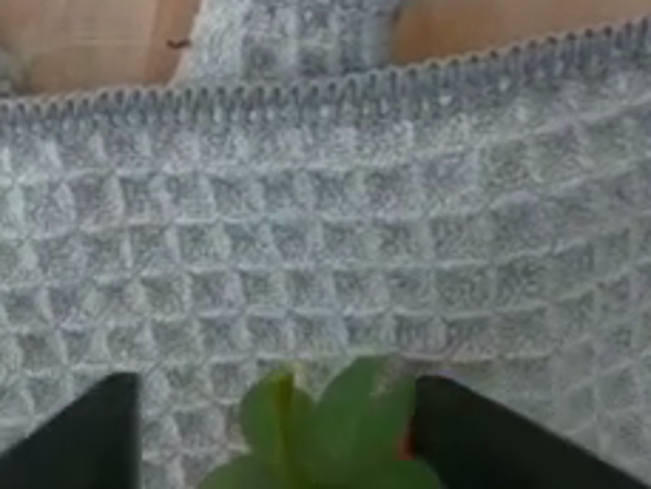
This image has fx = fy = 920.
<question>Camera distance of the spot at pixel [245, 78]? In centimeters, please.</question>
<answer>~13.9 centimeters</answer>
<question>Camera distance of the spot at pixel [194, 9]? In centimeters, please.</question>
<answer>~14.9 centimeters</answer>
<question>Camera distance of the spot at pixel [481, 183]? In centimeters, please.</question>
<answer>~13.9 centimeters</answer>
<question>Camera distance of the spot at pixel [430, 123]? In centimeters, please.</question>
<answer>~13.7 centimeters</answer>
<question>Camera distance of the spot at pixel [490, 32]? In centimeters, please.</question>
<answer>~14.7 centimeters</answer>
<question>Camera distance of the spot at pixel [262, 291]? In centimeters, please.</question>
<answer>~14.5 centimeters</answer>
